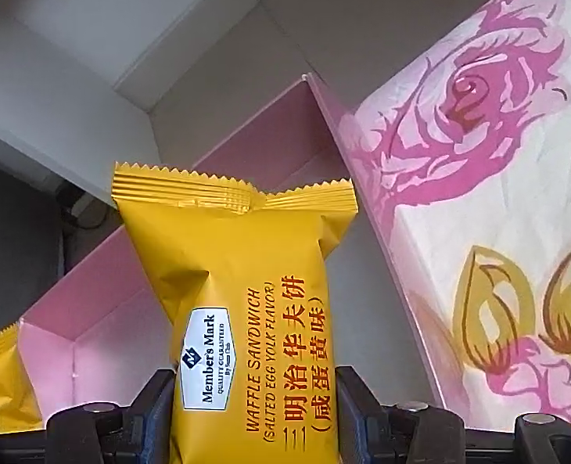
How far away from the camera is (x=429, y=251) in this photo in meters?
0.241

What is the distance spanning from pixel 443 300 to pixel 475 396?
0.043m

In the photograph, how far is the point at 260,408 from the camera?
0.115m

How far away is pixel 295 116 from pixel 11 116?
0.599 m

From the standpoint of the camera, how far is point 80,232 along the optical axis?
1.118 m

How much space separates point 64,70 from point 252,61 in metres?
0.346

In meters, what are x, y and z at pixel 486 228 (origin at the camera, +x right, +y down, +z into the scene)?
(0.082, -0.001, 0.228)

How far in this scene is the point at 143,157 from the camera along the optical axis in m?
1.011

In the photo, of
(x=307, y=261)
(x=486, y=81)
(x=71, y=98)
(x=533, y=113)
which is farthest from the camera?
(x=71, y=98)

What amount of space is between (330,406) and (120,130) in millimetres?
971

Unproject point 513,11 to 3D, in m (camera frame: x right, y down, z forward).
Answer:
(0.118, -0.113, 0.268)

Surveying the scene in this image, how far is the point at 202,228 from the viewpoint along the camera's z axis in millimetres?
135

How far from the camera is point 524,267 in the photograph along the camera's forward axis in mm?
211

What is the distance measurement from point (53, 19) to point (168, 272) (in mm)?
1037

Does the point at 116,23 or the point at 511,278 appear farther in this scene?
the point at 116,23

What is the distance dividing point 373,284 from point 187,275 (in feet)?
0.440

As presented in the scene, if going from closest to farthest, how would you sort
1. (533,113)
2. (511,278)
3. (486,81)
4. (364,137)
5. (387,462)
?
(387,462), (511,278), (533,113), (486,81), (364,137)

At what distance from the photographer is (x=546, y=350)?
7.48 inches

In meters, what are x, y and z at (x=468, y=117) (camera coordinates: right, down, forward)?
(0.085, -0.053, 0.258)

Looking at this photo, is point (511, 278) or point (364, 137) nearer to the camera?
point (511, 278)

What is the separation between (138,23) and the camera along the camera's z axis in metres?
1.070

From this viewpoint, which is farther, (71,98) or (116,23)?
(116,23)

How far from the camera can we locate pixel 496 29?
0.887 ft
